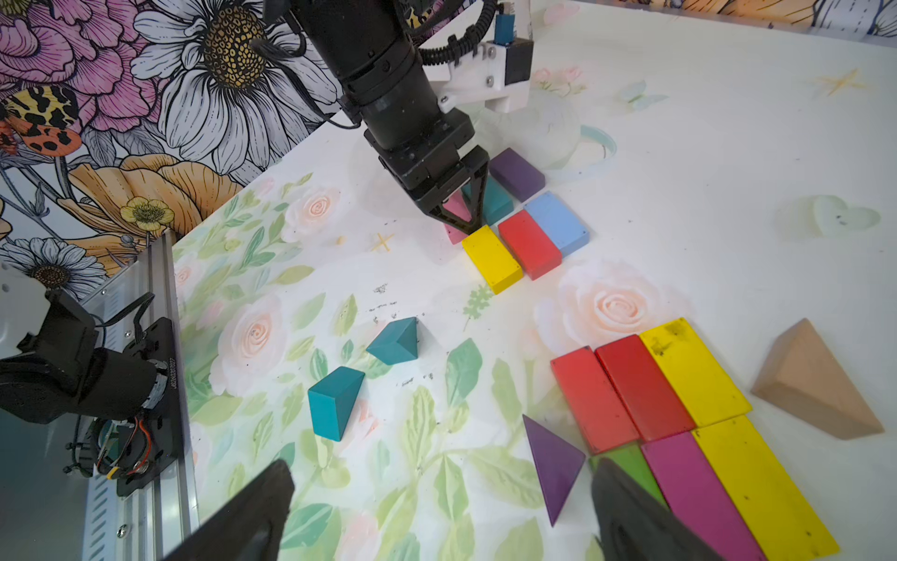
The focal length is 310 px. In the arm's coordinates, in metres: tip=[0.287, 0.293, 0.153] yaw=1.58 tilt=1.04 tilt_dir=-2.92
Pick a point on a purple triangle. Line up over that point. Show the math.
Purple triangle: pixel (558, 460)
Where the gripper would land: (513, 486)
Offset right in the image ≈ 0.032 m
Offset up in the image ≈ 0.012 m
Image right, in the arm's axes = (cos(yaw), sin(yaw)) = (cos(1.58), sin(1.58)) = (-0.009, 1.000)
Image up, in the arm's axes = (-sin(yaw), cos(yaw)) = (-1.000, -0.009)
Move = offset right × image right + offset up × image up = 0.032 × (-0.009, 1.000) + 0.012 × (-1.000, -0.009) = (-0.012, 0.032) m
Target = tip + move = (0.287, 0.293) + (-0.012, 0.032) = (0.275, 0.325) m
Length of the move = √((-0.012)² + 0.032²) = 0.034 m
Lined up to begin with (within 0.02 m)? 0.034 ≥ 0.02, so no
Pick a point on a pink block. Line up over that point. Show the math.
Pink block: pixel (699, 501)
Where the gripper would land: (513, 486)
Offset right in the image ≈ 0.100 m
Offset up in the image ≈ -0.007 m
Image right, in the arm's axes = (cos(yaw), sin(yaw)) = (cos(1.58), sin(1.58)) = (-0.009, 1.000)
Image up, in the arm's axes = (-sin(yaw), cos(yaw)) = (-1.000, -0.009)
Move = offset right × image right + offset up × image up = 0.100 × (-0.009, 1.000) + (-0.007) × (-1.000, -0.009) = (0.006, 0.100) m
Target = tip + move = (0.287, 0.293) + (0.006, 0.100) = (0.293, 0.393) m
Length of the move = √(0.006² + 0.100²) = 0.100 m
Lined up to begin with (within 0.02 m)? 0.100 ≥ 0.02, so no
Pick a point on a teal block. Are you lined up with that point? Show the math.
Teal block: pixel (334, 392)
Where the gripper would land: (513, 486)
Offset right in the image ≈ -0.136 m
Offset up in the image ≈ 0.062 m
Image right, in the arm's axes = (cos(yaw), sin(yaw)) = (cos(1.58), sin(1.58)) = (-0.009, 1.000)
Image up, in the arm's axes = (-sin(yaw), cos(yaw)) = (-1.000, -0.009)
Move = offset right × image right + offset up × image up = -0.136 × (-0.009, 1.000) + 0.062 × (-1.000, -0.009) = (-0.061, -0.137) m
Target = tip + move = (0.287, 0.293) + (-0.061, -0.137) = (0.226, 0.156) m
Length of the move = √((-0.061)² + (-0.137)²) = 0.150 m
Lined up (within 0.02 m)? 0.150 ≥ 0.02, so no
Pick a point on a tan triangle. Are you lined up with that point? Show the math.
Tan triangle: pixel (805, 382)
Where the gripper would land: (513, 486)
Offset right in the image ≈ 0.160 m
Offset up in the image ≈ 0.044 m
Image right, in the arm's axes = (cos(yaw), sin(yaw)) = (cos(1.58), sin(1.58)) = (-0.009, 1.000)
Image up, in the arm's axes = (-sin(yaw), cos(yaw)) = (-1.000, -0.009)
Move = offset right × image right + offset up × image up = 0.160 × (-0.009, 1.000) + 0.044 × (-1.000, -0.009) = (-0.045, 0.160) m
Target = tip + move = (0.287, 0.293) + (-0.045, 0.160) = (0.242, 0.453) m
Length of the move = √((-0.045)² + 0.160²) = 0.166 m
Lined up (within 0.02 m)? 0.166 ≥ 0.02, so no
